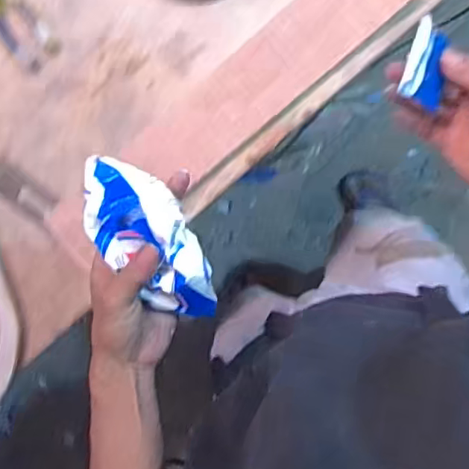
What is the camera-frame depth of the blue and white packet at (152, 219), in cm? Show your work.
Edges: (102, 155), (181, 317)
True size across the line of sight ≈ 15.2 cm
Size in the image = √((181 − 102)² + (317 − 155)²) = 180 px
Focal length ≈ 550 px
Depth = focal length × true size / size in the image = 550 × 15.2 / 180 = 46.4 cm
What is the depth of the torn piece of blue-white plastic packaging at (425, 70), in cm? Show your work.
Edges: (431, 15), (404, 99)
True size across the line of sight ≈ 7.6 cm
Size in the image = √((431 − 404)² + (99 − 15)²) = 88 px
Depth = focal length × true size / size in the image = 550 × 7.6 / 88 = 47.5 cm
